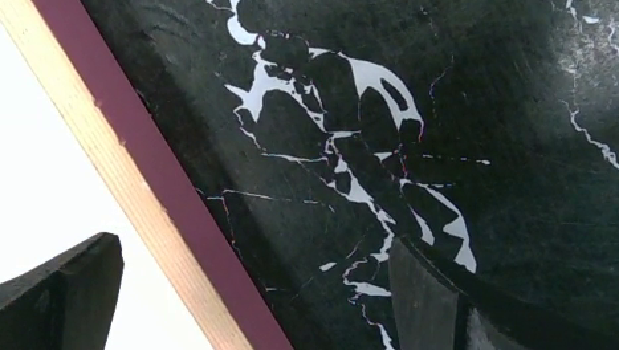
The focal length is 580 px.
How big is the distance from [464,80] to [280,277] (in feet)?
0.306

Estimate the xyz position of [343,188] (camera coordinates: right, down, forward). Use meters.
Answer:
(0.011, 0.004, 0.183)

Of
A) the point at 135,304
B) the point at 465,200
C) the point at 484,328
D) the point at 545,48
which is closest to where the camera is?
the point at 484,328

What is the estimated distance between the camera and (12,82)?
19.8 cm

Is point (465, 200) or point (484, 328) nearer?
point (484, 328)

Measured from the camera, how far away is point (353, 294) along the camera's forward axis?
7.85 inches

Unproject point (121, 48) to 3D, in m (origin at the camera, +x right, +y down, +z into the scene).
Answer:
(-0.061, -0.041, 0.182)

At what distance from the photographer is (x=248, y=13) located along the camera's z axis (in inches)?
6.56

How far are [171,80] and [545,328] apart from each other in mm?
136

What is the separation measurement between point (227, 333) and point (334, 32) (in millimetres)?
105

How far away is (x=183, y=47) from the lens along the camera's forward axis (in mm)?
176

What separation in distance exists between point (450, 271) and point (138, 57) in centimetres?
12.0

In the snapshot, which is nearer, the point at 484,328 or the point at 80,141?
the point at 484,328

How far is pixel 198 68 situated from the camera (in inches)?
7.00

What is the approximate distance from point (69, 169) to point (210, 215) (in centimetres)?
5.7

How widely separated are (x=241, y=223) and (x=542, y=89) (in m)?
0.104

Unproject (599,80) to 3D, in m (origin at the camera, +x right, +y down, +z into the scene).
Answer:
(0.074, -0.024, 0.150)

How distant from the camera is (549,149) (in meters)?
0.161

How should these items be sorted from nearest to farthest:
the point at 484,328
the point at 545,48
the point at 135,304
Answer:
the point at 484,328, the point at 545,48, the point at 135,304

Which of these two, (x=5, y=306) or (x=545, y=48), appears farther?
(x=545, y=48)

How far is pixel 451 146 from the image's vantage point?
0.168 metres

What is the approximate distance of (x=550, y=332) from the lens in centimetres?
8.3

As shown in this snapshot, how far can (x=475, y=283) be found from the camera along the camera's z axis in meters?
0.108
